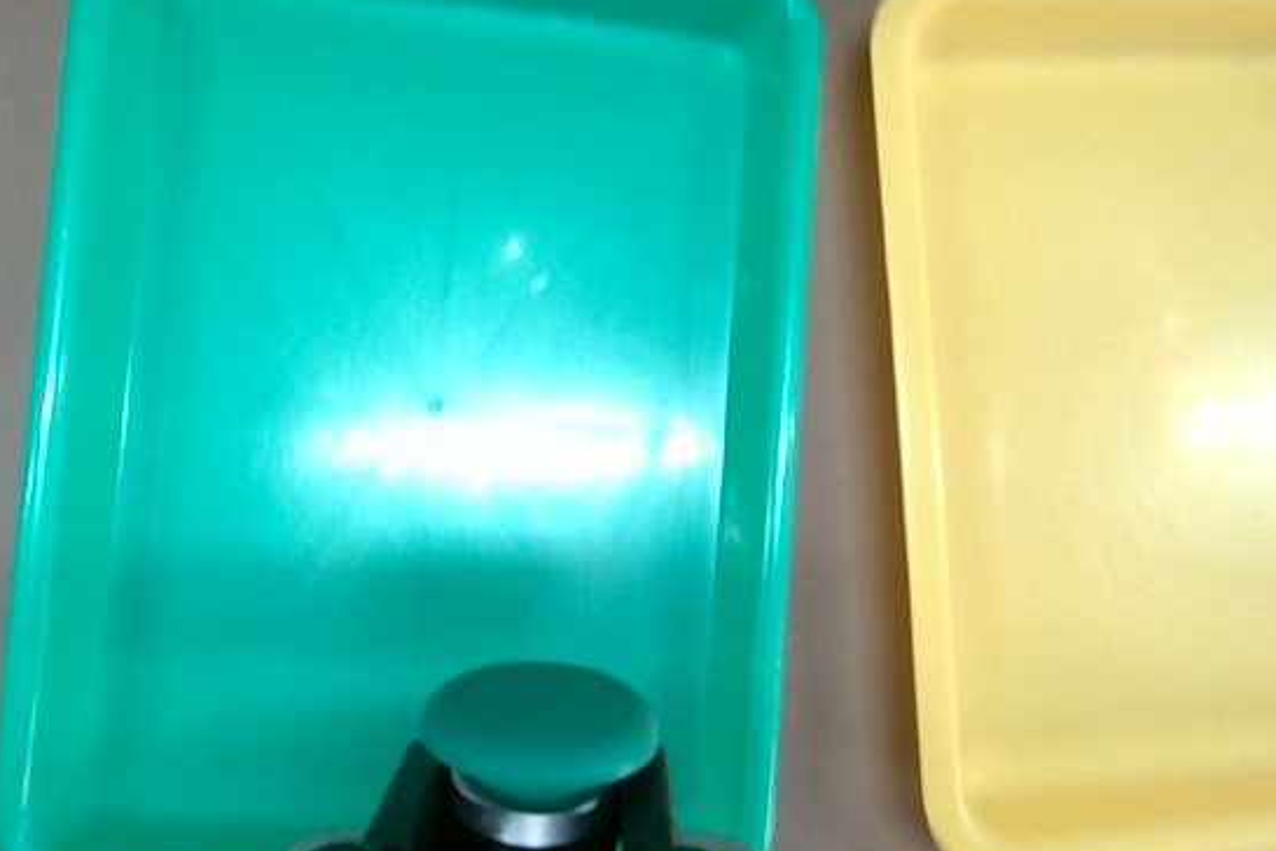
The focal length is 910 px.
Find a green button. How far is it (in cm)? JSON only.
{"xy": [543, 735], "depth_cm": 14.3}
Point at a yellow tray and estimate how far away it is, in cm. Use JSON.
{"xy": [1111, 129], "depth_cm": 35.6}
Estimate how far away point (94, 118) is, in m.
0.290
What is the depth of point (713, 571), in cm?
33.1
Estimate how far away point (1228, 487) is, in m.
0.356
